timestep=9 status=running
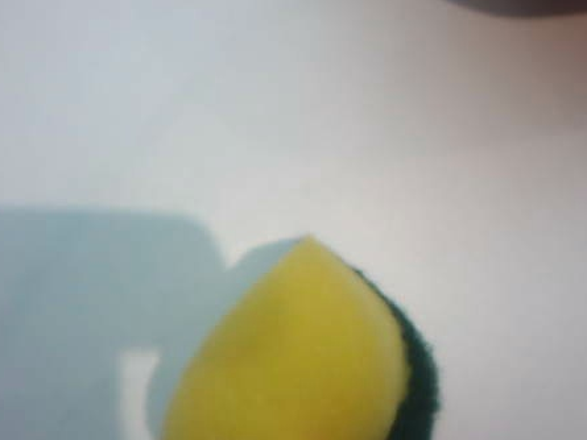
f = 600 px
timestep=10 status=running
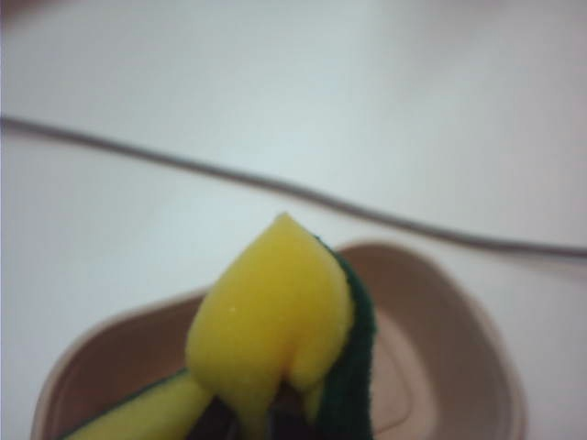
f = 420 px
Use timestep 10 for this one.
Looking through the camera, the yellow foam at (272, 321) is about 9.5 centimeters away.
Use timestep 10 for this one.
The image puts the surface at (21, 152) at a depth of 28.0 centimeters.
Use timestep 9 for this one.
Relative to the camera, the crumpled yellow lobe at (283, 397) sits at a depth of 9.4 centimeters.
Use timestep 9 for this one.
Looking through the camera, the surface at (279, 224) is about 10.9 centimeters away.
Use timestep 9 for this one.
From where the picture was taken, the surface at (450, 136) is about 11.4 centimeters away.
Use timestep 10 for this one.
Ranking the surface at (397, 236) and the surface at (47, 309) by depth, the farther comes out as the surface at (397, 236).
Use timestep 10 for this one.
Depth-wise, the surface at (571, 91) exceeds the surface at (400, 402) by 14.7 centimeters.
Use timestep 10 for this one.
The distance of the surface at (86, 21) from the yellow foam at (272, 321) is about 37.9 centimeters.
